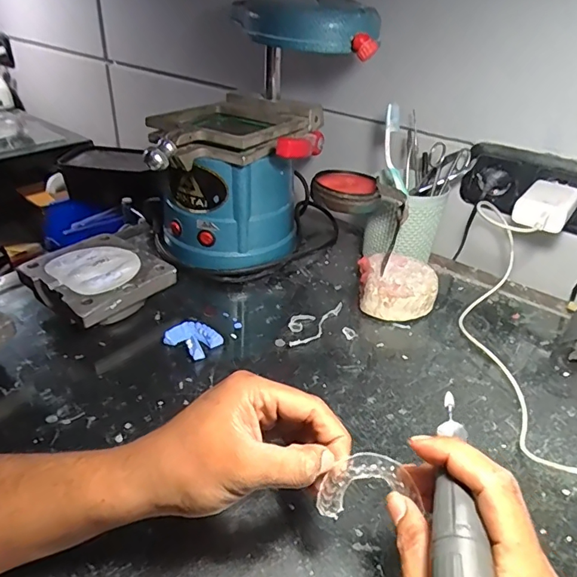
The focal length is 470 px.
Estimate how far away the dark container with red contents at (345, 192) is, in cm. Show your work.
Opposite edges: (310, 187), (380, 196)
Physical size ≈ 7.5 cm
Apparent size = √((380 - 310)² + (196 - 187)²) = 71 px
Distance from the camera = focal length × physical size / apparent size = 470 × 7.5 / 71 = 49.6 cm
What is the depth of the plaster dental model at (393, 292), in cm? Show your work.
Opposite edges: (359, 289), (438, 289)
Physical size ≈ 9.1 cm
Apparent size = 438 - 359 = 79 px
Distance from the camera = focal length × physical size / apparent size = 470 × 9.1 / 79 = 54.1 cm
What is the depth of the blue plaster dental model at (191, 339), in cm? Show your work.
Opposite edges: (163, 341), (223, 342)
Physical size ≈ 6.1 cm
Apparent size = √((223 - 163)² + (342 - 341)²) = 60 px
Distance from the camera = focal length × physical size / apparent size = 470 × 6.1 / 60 = 47.8 cm
